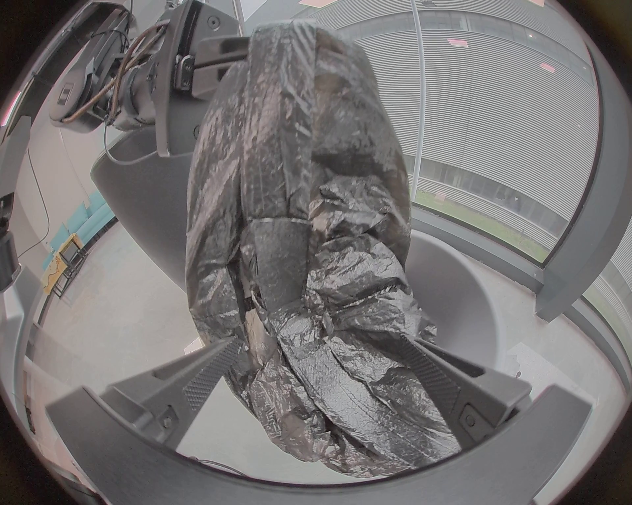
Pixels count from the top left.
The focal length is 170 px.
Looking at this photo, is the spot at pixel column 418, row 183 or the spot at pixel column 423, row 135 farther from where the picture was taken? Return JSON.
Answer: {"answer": "spot at pixel column 418, row 183"}
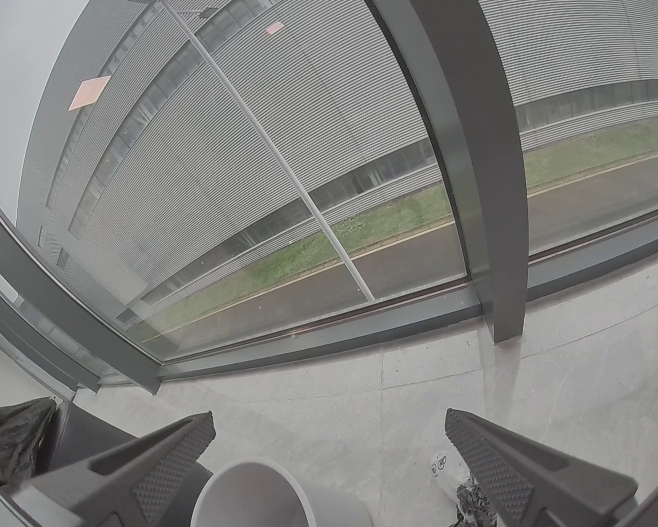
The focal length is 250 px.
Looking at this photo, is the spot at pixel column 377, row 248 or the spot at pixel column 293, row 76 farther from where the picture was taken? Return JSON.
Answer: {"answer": "spot at pixel column 377, row 248"}
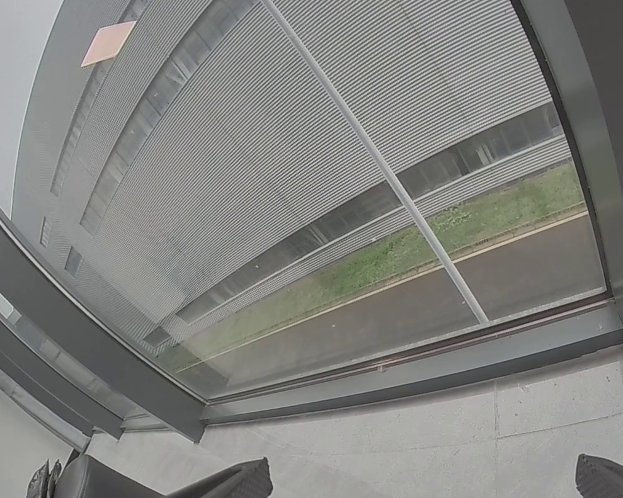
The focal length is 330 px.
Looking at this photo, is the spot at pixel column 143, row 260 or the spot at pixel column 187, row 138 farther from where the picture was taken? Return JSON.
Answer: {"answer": "spot at pixel column 143, row 260"}
